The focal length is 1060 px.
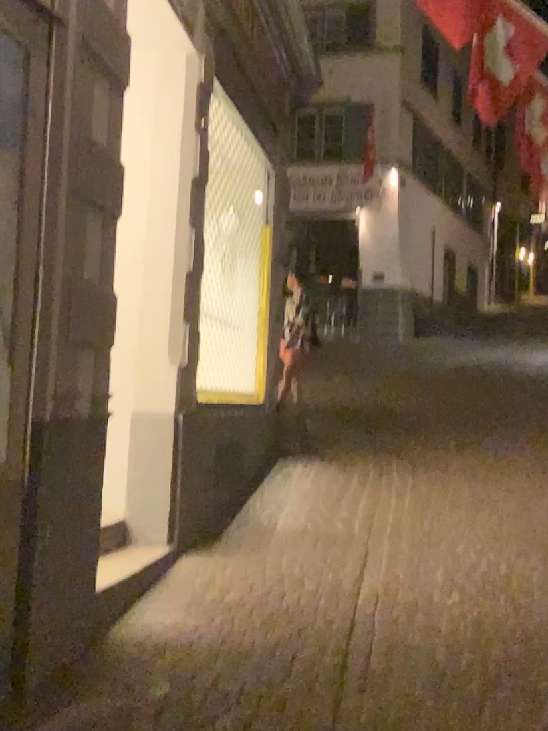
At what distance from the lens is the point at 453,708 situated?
3978mm

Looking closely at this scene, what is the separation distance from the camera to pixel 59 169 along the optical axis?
3916mm

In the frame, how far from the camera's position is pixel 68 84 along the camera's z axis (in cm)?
392

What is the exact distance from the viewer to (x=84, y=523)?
4320 millimetres

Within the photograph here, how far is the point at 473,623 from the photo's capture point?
493 centimetres

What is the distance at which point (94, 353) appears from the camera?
14.0 feet

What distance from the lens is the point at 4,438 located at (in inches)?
143

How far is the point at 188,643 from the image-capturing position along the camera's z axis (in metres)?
4.57

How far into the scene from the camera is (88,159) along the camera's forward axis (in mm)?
4113
